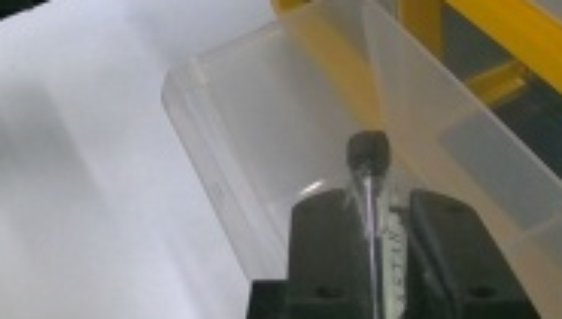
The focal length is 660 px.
(1) How far away does the point at (x=305, y=10) sit from the point where this was shot?
1. 48.8 cm
2. 22.7 cm
Solution: 2
(2) The point at (x=44, y=256): how much farther than the point at (x=487, y=290)?
1. 72.9 cm
2. 25.2 cm
3. 14.8 cm
4. 42.9 cm
Solution: 2
(3) In three-dimensional space, how far apart are the point at (x=205, y=144) and the point at (x=208, y=229)?
1. 19.7 cm
2. 12.1 cm
Solution: 2
